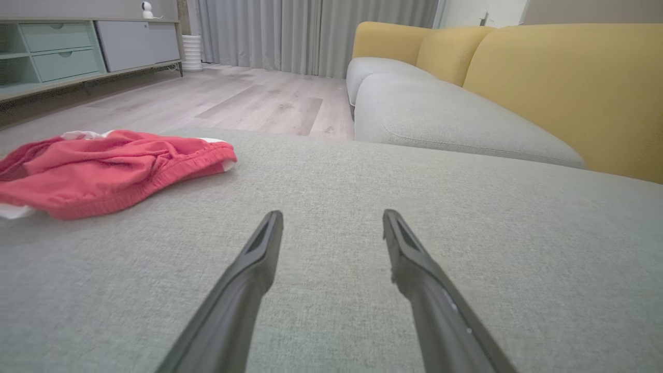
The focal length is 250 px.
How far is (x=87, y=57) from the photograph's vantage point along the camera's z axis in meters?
1.509

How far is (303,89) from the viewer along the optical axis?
2532 millimetres

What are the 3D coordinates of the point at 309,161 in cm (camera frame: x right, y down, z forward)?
(-2.8, -4.7, 32.9)

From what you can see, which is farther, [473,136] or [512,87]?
[512,87]

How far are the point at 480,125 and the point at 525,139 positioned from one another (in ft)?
0.377

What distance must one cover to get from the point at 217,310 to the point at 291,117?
1.782 m

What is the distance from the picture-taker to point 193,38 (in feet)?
8.516

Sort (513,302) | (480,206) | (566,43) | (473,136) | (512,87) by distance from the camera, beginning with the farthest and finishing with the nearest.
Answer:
(512,87)
(566,43)
(473,136)
(480,206)
(513,302)

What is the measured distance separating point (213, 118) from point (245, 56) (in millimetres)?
2318

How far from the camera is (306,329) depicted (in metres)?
0.154

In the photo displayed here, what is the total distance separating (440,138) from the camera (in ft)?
1.996

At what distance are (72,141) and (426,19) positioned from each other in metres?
3.797

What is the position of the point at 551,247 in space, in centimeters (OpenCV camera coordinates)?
(20.1, 4.6, 22.5)

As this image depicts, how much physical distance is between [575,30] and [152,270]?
127.8 cm

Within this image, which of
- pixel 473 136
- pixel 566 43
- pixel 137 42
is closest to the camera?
pixel 473 136

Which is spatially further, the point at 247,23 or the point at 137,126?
the point at 247,23

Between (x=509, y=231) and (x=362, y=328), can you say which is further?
(x=509, y=231)

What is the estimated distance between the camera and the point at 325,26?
3.129 meters

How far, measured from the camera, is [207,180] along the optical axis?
0.274m

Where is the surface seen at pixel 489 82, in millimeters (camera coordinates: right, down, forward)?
(779, -571, 1223)

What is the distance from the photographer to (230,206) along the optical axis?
237 millimetres

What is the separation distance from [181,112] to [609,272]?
1943mm

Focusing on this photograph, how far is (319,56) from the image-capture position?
3.305 meters
